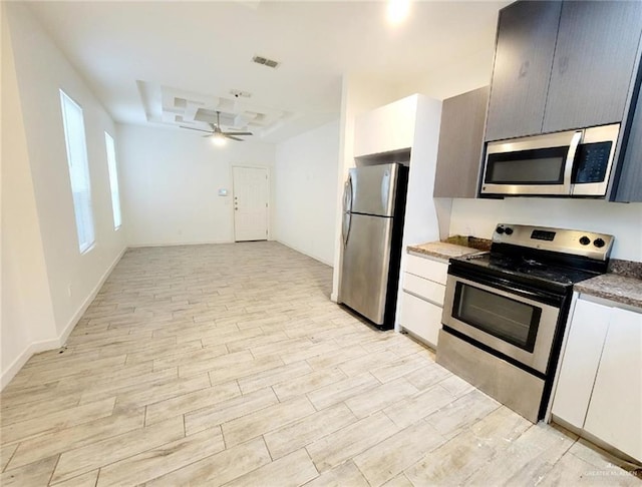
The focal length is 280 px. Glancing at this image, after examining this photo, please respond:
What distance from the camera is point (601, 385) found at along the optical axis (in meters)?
1.47

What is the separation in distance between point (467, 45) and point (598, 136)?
1.42 m

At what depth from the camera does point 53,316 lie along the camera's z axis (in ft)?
7.42

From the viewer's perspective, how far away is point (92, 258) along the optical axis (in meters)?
3.46

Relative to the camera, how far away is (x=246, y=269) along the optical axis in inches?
191

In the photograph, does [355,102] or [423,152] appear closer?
[423,152]

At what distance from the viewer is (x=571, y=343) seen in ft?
5.12

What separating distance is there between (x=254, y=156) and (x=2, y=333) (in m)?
5.98

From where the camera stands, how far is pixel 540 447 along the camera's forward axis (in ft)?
5.04

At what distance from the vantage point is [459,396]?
1915mm

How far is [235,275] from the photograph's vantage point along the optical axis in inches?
176

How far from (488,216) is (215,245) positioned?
5.99m

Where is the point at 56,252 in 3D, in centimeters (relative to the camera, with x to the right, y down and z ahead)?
(-227, 7, 237)

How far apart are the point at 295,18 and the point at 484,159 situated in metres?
1.82

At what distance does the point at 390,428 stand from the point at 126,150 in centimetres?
697

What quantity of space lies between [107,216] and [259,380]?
4.07 metres

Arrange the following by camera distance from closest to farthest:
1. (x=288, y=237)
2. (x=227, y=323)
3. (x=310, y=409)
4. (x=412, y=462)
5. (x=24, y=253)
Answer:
(x=412, y=462), (x=310, y=409), (x=24, y=253), (x=227, y=323), (x=288, y=237)

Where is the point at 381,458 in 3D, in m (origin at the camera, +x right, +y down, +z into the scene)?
(0.32, 1.13, 1.44)

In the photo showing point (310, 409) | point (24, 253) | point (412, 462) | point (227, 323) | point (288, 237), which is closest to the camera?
point (412, 462)

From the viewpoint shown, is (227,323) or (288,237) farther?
(288,237)

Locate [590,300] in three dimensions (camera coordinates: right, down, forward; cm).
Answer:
(147, 31, 150)

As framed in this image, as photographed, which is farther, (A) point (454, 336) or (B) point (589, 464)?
(A) point (454, 336)

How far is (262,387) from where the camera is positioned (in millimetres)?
1946
